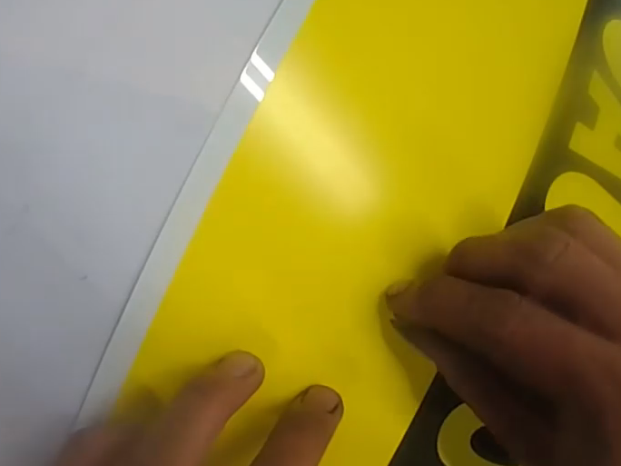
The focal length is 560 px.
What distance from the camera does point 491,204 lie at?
0.22 metres

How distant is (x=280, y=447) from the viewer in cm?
16.6

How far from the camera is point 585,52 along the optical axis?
0.23 m

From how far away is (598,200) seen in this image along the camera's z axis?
24.1 cm

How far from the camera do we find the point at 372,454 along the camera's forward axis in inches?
8.36

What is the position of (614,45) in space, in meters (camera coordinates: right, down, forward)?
(0.152, -0.095, 0.238)

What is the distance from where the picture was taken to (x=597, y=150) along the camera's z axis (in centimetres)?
23.8

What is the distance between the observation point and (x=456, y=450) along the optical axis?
0.23 meters

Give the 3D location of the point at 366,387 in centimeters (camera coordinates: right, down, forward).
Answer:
(2.2, 5.9, 20.9)

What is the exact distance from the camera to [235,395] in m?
0.17

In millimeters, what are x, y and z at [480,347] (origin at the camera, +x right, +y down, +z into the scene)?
(53, 35, 164)

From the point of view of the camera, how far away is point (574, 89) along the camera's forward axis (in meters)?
0.23
